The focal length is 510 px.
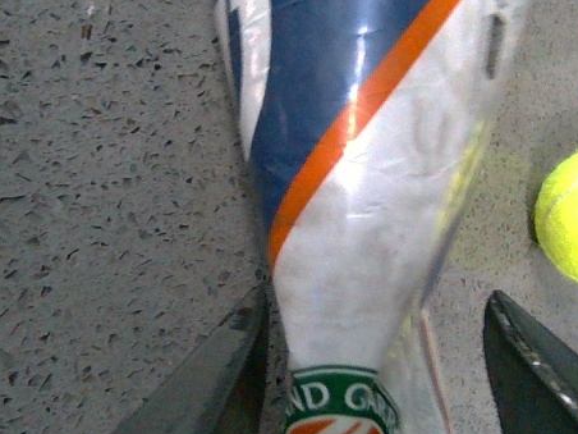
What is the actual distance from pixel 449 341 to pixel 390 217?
0.436ft

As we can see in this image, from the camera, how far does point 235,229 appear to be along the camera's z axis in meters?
0.13

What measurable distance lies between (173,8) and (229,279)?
6.6cm

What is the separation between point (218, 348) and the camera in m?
0.08

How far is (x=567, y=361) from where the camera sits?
7.6 centimetres

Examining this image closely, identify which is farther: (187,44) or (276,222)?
(187,44)

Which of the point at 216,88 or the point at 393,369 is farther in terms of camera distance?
the point at 216,88

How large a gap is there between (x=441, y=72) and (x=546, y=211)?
0.550ft

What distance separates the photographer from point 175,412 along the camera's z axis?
0.229 feet

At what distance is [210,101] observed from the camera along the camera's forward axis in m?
0.12

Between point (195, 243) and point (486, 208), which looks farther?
point (486, 208)

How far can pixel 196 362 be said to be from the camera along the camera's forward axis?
3.14 inches

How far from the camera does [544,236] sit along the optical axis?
8.69 inches

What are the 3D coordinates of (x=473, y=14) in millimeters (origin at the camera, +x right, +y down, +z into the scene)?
(30, -32, 78)

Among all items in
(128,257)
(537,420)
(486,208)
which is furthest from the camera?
(486,208)

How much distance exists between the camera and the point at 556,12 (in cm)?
24.5

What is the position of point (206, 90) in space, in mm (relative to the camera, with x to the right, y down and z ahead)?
(-20, -31, 123)

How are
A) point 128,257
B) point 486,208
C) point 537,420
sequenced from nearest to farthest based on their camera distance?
1. point 537,420
2. point 128,257
3. point 486,208

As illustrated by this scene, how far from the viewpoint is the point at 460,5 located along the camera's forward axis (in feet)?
0.25

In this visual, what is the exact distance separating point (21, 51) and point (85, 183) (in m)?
0.03

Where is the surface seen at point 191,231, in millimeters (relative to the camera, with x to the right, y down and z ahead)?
(-23, 3, 122)

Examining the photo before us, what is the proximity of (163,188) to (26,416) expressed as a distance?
5.2 centimetres
